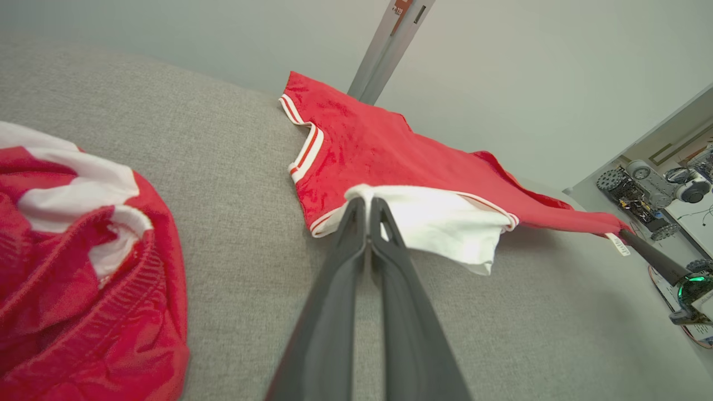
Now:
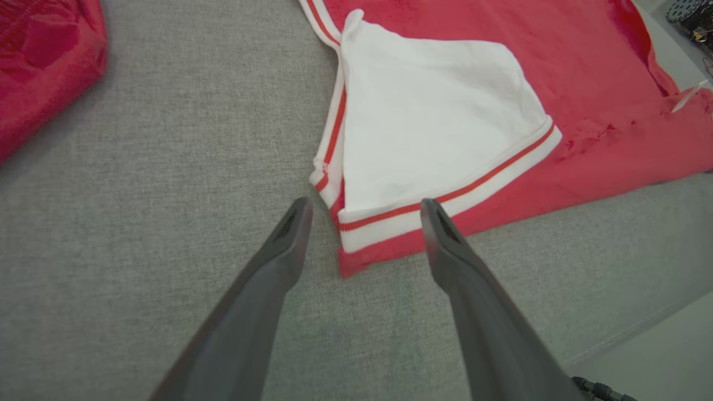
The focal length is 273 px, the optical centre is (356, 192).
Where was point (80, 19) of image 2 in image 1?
[166, 318]
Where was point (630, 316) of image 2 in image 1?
out of view
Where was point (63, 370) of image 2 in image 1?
out of view
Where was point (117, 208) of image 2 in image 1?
out of view
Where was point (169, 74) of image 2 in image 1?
[239, 378]
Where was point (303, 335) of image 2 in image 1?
out of view
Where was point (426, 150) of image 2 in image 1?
out of view
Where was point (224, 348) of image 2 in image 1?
on the gripper
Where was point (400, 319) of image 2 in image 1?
out of view
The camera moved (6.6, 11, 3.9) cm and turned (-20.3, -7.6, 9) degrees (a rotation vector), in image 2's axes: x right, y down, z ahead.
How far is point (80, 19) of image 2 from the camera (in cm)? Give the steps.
Match in image 1: (166, 318)
Lens distortion: too large to triangulate
Estimated depth ~ 12.4 cm
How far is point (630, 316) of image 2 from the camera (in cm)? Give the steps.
Match in image 1: out of view, so can't triangulate
Estimated depth ~ 18.1 cm
